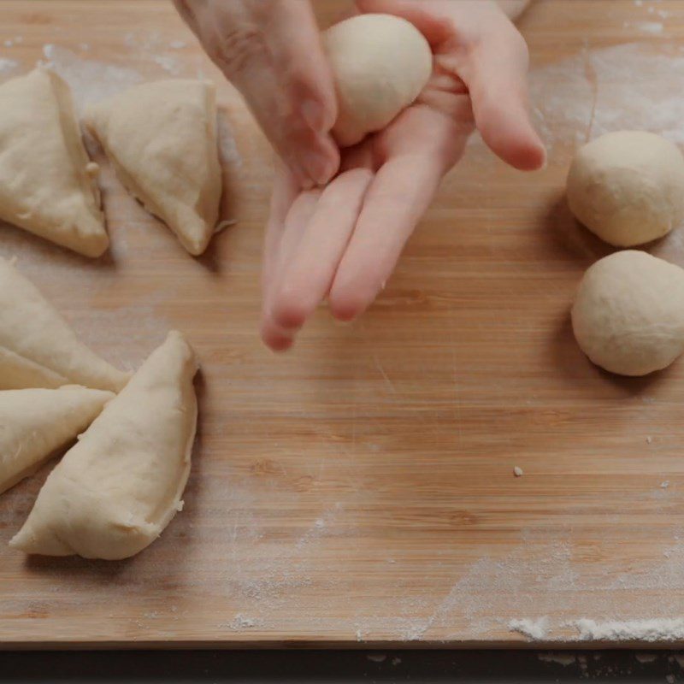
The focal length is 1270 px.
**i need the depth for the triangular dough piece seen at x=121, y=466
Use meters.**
The z-distance from the camera to the triangular dough piece seen at x=121, y=466 is 0.550 meters.

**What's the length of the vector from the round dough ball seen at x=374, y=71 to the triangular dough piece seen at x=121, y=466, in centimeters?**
A string stretched from the round dough ball seen at x=374, y=71 to the triangular dough piece seen at x=121, y=466 would measure 20.4 centimeters.

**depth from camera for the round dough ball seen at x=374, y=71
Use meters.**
The distance between the lens and the round dough ball seen at x=374, y=71 is 0.553 meters.

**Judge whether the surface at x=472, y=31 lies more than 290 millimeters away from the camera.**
yes

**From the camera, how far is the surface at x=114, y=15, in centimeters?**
Relative to the camera, the surface at x=114, y=15 sits at a depth of 67.8 centimeters.

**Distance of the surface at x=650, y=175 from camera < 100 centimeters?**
yes

